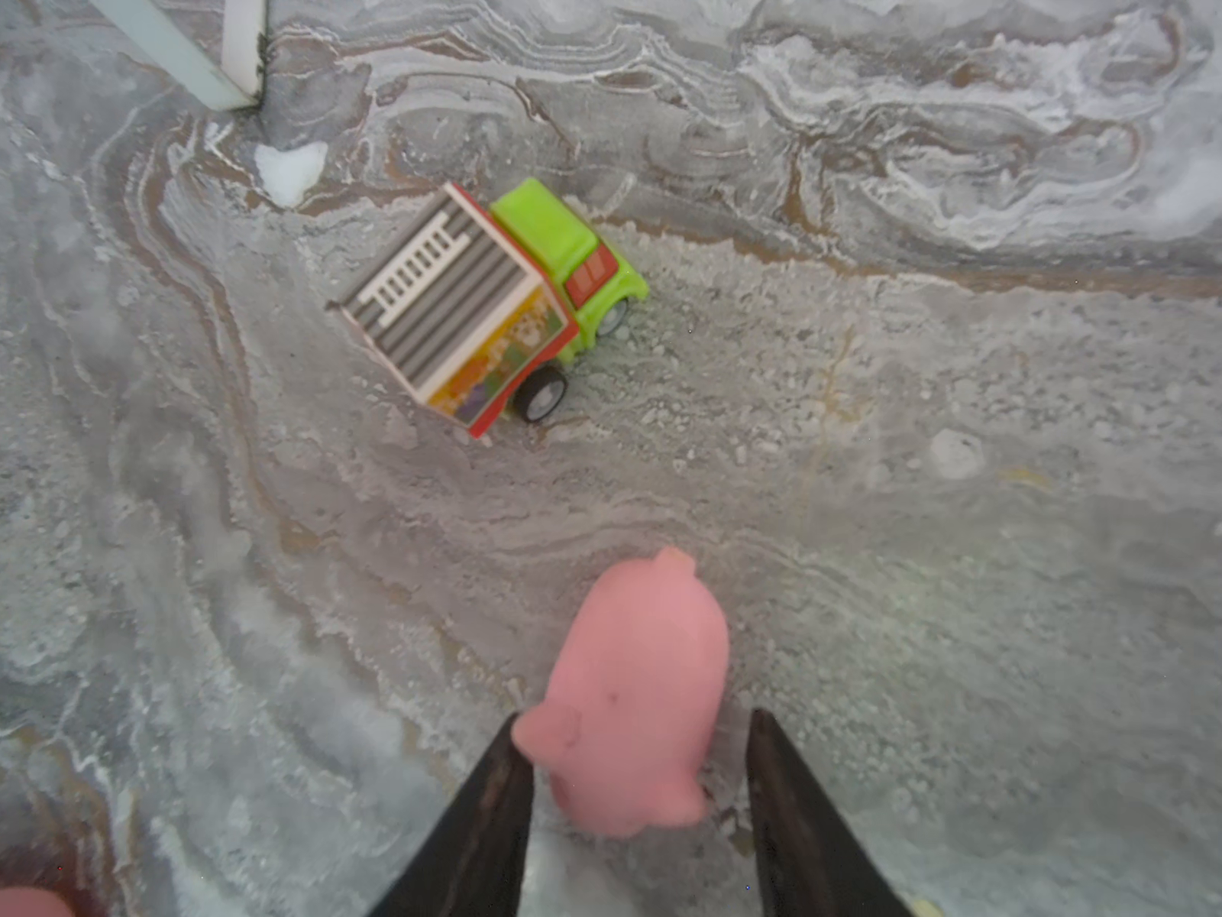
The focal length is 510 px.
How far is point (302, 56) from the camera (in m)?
0.143
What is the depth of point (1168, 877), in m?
0.094
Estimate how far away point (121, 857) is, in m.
0.116
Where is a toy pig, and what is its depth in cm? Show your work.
Position in the image: (619, 733)
Endpoints: (550, 678), (719, 703)
Size in pixels = √((719 − 550)² + (703 − 678)²) = 171 px
True size ≈ 2.9 cm
Depth = focal length × true size ÷ size in pixels = 510 × 2.9 ÷ 171 = 8.6 cm
